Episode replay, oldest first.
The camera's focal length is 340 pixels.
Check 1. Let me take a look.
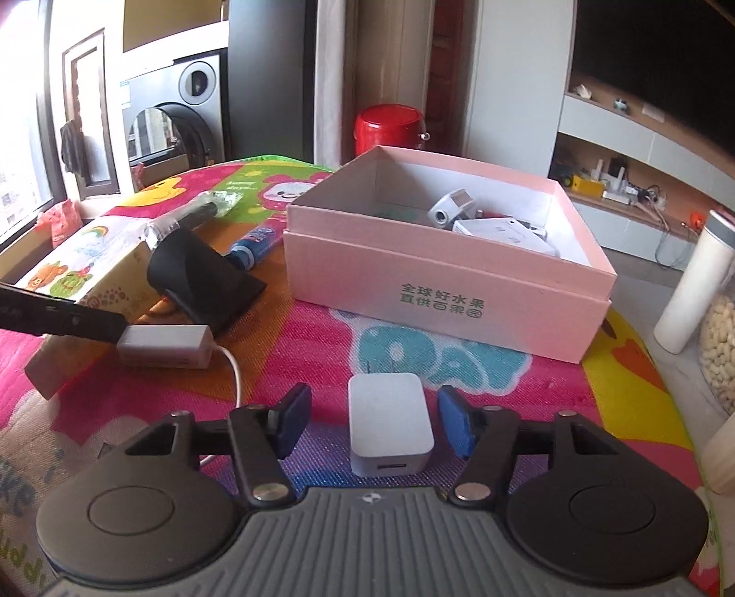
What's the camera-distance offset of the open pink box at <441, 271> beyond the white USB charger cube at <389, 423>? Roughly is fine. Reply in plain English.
The camera's distance to the open pink box at <441, 271> is greater than its distance to the white USB charger cube at <389, 423> by 5 cm.

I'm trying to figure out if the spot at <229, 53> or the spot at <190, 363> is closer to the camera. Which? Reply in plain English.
In this photo, of the spot at <229, 53> and the spot at <190, 363>, the one closer to the camera is the spot at <190, 363>.

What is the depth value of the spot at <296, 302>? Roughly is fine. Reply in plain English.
The depth at the spot at <296, 302> is 23 cm.

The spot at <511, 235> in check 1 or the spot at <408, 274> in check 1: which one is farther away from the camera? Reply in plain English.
In terms of distance to the camera, between the spot at <511, 235> in check 1 and the spot at <408, 274> in check 1 the larger belongs to the spot at <511, 235> in check 1.

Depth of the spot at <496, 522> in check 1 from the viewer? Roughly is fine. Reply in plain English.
From the lens, the spot at <496, 522> in check 1 is about 5 cm away.

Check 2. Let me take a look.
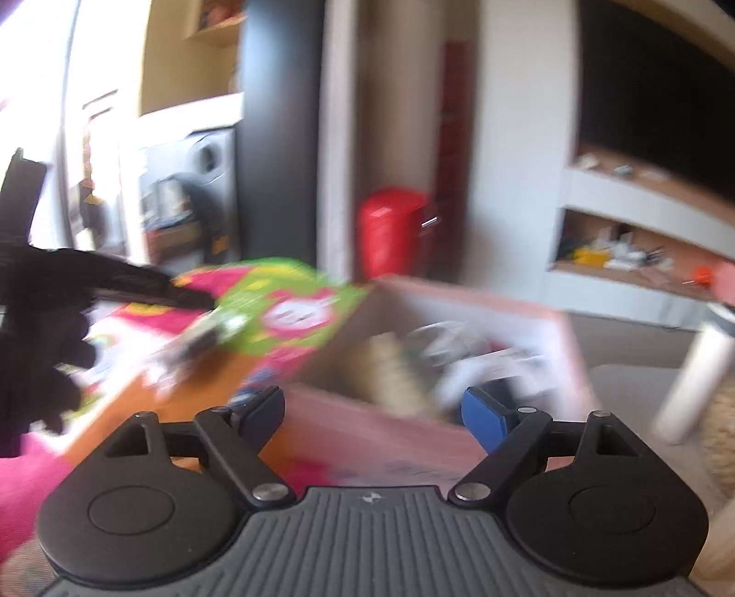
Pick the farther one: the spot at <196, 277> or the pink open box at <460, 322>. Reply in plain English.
Checking the spot at <196, 277> against the pink open box at <460, 322>, the farther from the camera turns out to be the spot at <196, 277>.

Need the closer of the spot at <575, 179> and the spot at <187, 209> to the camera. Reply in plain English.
Looking at the spot at <575, 179> and the spot at <187, 209>, what sits nearer the lens is the spot at <187, 209>.

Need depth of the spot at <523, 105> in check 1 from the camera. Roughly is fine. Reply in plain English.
In camera coordinates, the spot at <523, 105> in check 1 has a depth of 128 cm.

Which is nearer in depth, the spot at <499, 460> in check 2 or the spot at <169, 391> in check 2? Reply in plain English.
In the comparison between the spot at <499, 460> in check 2 and the spot at <169, 391> in check 2, the closer to the camera is the spot at <499, 460> in check 2.

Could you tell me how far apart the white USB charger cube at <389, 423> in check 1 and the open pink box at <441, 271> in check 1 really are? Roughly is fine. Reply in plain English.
The distance from the white USB charger cube at <389, 423> in check 1 to the open pink box at <441, 271> in check 1 is 9 cm.

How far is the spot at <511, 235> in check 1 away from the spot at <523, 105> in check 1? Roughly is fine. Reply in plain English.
As the crow flies, the spot at <511, 235> in check 1 to the spot at <523, 105> in check 1 is 146 cm.

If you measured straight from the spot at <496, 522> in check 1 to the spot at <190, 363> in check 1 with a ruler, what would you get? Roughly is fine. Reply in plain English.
As the crow flies, the spot at <496, 522> in check 1 to the spot at <190, 363> in check 1 is 17 cm.

